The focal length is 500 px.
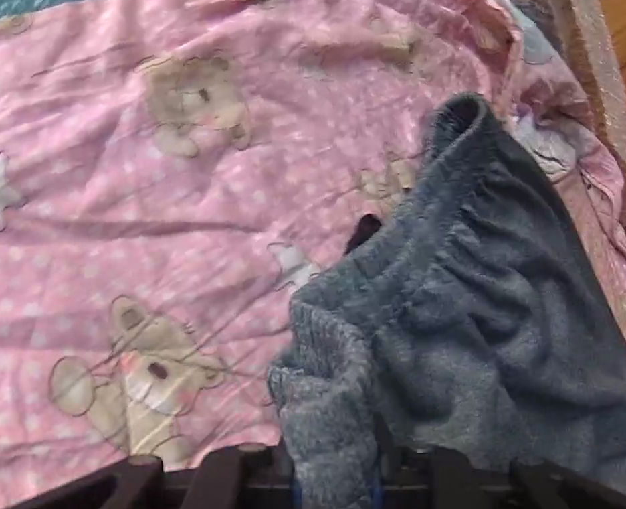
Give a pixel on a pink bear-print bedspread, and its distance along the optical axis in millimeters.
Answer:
[63, 177], 169 millimeters

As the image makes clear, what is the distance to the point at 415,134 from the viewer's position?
319 mm

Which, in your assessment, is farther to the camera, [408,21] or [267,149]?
[408,21]

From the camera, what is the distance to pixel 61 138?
0.172 m

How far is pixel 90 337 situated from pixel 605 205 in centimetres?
54.6

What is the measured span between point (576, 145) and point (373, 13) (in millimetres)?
308

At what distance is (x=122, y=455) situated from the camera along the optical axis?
0.501ft

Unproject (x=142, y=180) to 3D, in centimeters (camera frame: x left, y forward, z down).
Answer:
(6.8, 19.0, -3.0)

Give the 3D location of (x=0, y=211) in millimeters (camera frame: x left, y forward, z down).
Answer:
(110, 150, -18)

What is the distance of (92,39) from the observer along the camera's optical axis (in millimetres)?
193

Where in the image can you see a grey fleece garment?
(471, 318)

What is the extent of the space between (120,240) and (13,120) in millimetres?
66

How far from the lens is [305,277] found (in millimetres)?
226

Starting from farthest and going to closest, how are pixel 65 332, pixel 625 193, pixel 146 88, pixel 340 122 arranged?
pixel 625 193 > pixel 340 122 > pixel 146 88 > pixel 65 332

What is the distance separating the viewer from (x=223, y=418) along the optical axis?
7.07 inches

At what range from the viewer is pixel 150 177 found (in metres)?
0.192

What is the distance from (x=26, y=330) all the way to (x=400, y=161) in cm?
23.0

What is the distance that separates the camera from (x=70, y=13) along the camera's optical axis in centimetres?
19.0

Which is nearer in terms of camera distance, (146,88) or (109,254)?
(109,254)
